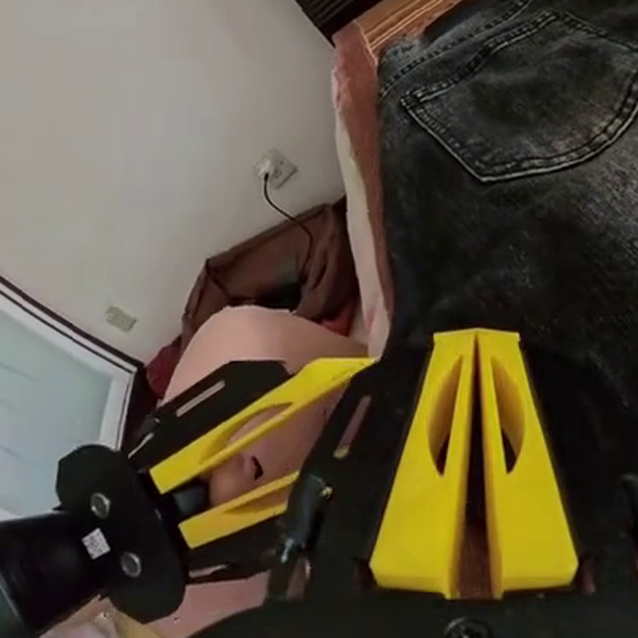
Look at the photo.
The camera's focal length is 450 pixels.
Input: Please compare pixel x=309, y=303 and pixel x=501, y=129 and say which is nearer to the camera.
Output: Pixel x=501, y=129
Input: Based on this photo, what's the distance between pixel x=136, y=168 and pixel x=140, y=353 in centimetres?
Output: 96 cm
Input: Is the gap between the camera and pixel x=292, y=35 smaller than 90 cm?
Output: Nope
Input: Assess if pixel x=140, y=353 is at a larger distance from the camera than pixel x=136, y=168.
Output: Yep
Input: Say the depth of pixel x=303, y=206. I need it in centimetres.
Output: 166 cm
